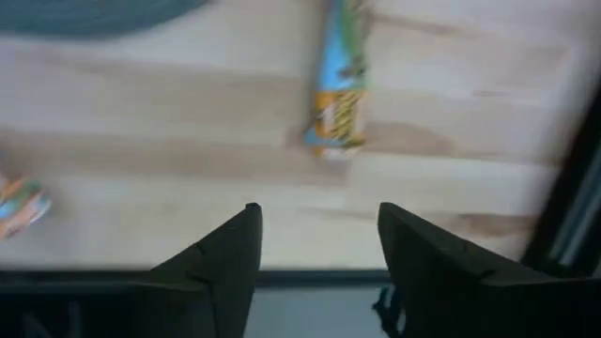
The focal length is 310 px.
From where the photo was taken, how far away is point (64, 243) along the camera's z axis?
0.205m

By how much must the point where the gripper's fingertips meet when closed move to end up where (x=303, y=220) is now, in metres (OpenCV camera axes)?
(-0.007, 0.021, 0.115)

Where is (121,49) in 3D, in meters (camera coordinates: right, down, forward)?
(-0.098, -0.064, 0.168)

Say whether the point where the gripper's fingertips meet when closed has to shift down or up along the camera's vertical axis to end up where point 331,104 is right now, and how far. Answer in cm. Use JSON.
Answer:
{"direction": "up", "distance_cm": 5.4}

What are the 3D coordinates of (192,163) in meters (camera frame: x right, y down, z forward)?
(-0.068, -0.001, 0.197)

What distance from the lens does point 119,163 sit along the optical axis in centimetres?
19.1

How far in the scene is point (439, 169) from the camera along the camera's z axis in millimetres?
223

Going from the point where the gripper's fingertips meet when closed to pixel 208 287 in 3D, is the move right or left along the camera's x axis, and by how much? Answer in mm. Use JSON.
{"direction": "left", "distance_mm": 27}

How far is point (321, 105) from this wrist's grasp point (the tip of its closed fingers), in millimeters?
89

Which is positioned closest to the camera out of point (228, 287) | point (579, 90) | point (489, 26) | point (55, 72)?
point (228, 287)

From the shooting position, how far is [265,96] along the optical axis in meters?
0.188

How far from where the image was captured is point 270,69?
182mm

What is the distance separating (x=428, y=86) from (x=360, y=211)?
98 millimetres

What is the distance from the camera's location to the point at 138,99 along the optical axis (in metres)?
0.179

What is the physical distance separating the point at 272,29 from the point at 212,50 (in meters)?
0.036

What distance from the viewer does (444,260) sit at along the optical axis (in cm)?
6.9

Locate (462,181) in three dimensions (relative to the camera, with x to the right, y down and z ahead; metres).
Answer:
(0.123, 0.012, 0.230)

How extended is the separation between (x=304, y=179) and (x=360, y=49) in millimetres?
91

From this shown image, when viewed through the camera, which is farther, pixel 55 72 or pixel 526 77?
pixel 526 77

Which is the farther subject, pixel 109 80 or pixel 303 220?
pixel 303 220

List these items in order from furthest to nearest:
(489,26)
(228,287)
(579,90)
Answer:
(579,90), (489,26), (228,287)

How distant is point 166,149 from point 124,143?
25mm

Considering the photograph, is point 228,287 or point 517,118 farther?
point 517,118

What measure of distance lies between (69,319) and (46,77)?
188mm

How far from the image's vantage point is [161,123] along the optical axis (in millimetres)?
185

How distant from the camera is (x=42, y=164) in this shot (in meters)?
0.184

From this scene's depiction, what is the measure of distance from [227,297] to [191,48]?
0.149 metres
